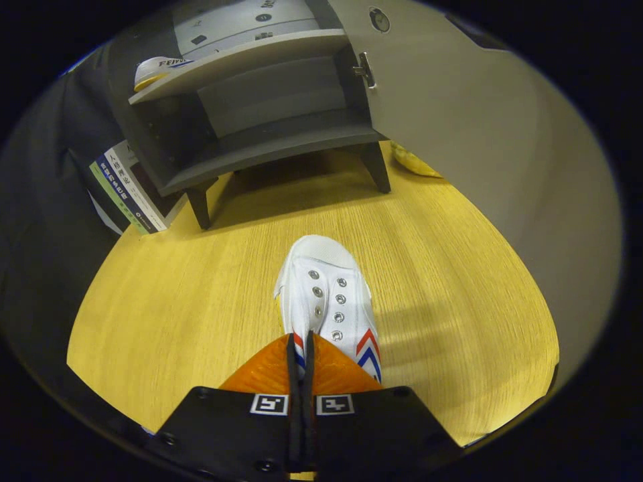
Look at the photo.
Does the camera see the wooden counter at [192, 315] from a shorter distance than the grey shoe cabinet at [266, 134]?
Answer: Yes.
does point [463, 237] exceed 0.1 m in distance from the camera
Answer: Yes.
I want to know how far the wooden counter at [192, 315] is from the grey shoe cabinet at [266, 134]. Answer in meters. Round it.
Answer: 0.36 m.
